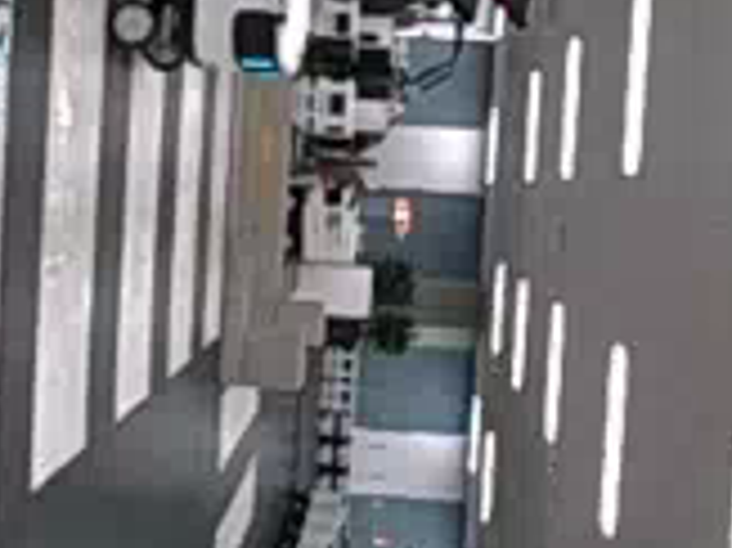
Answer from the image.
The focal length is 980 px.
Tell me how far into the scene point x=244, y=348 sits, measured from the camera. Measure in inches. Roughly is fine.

265 in

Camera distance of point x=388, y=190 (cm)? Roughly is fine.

1361 cm

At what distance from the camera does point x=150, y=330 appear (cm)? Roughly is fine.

457 cm

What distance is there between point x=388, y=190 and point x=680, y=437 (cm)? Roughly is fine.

876 cm

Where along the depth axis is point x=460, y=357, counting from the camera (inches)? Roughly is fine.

538 in

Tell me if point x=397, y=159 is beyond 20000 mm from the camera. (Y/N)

N

